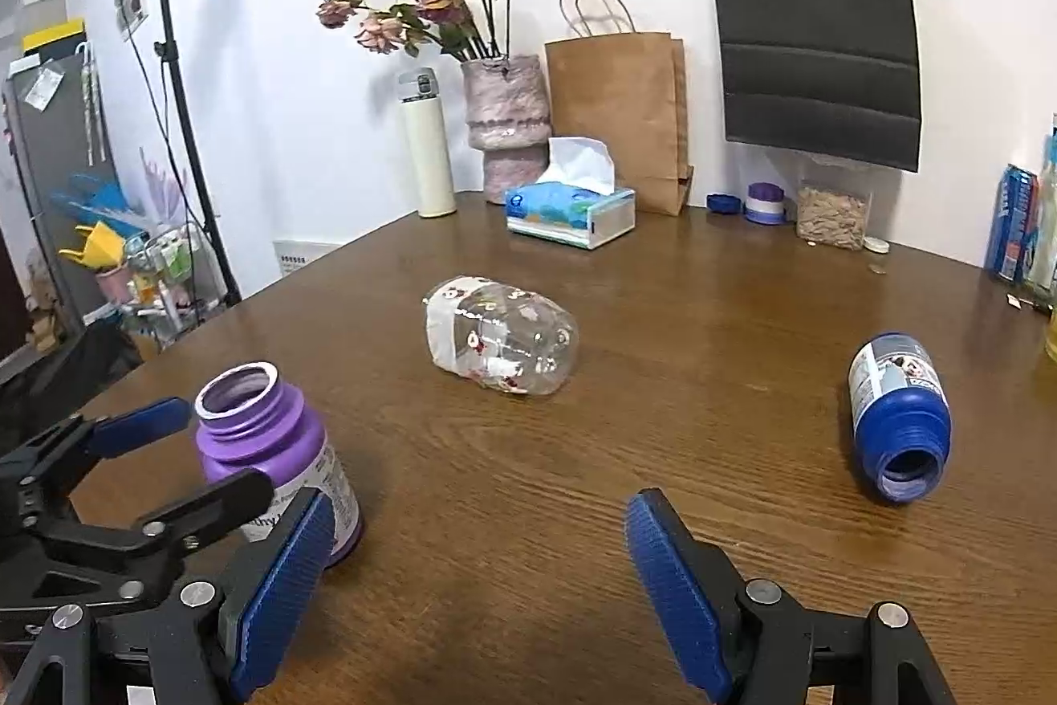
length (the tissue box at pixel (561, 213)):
0.163 meters
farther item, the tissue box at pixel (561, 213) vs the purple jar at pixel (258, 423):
the tissue box
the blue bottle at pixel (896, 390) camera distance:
0.191 meters
